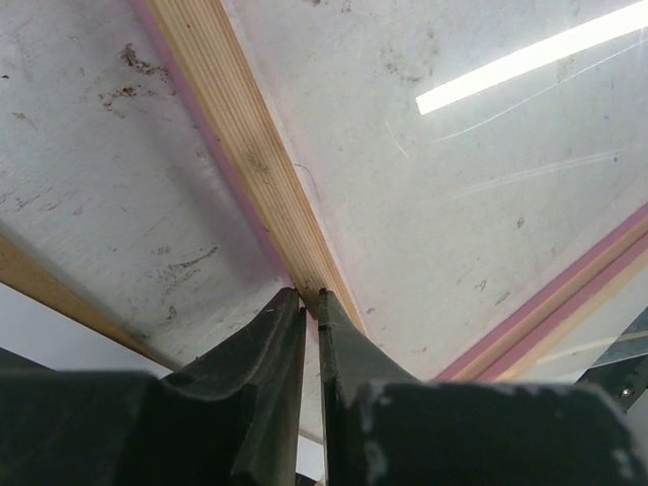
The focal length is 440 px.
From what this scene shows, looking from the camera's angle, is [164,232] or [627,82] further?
[627,82]

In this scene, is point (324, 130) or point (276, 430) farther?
point (324, 130)

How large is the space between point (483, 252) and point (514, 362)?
0.08m

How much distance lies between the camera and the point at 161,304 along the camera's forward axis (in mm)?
144

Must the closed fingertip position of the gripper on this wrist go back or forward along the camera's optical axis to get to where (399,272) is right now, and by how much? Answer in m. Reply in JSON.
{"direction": "forward", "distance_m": 0.045}

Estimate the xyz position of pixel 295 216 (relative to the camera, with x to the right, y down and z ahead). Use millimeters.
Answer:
(-9, -9, 140)

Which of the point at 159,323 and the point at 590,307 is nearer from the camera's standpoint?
the point at 159,323

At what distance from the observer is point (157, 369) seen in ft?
0.48

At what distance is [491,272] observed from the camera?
22.8 cm

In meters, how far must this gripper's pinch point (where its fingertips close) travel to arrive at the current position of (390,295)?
0.06

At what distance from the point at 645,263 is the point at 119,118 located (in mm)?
315

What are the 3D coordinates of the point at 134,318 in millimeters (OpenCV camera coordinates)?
(-61, 24, 141)

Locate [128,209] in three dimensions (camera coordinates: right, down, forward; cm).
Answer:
(-5.7, -1.0, 12.7)

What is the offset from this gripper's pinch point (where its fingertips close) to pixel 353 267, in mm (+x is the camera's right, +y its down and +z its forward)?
(17, -9, 31)

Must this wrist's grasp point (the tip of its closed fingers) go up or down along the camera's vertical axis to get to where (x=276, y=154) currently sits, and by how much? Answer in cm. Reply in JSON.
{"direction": "up", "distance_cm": 4.5}

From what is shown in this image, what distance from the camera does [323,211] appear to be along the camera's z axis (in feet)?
0.53

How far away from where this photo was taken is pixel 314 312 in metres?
0.16

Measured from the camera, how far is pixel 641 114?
0.24 metres

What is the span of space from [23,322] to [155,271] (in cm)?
3.7

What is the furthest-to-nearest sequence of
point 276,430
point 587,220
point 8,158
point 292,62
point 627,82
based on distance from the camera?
point 587,220
point 627,82
point 292,62
point 8,158
point 276,430

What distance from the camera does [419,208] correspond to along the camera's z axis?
0.18 meters

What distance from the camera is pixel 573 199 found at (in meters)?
0.24

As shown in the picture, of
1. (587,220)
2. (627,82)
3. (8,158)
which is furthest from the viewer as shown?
(587,220)

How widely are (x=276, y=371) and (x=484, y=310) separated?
180mm

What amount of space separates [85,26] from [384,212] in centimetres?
11.5

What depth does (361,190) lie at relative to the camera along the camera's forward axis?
167 mm
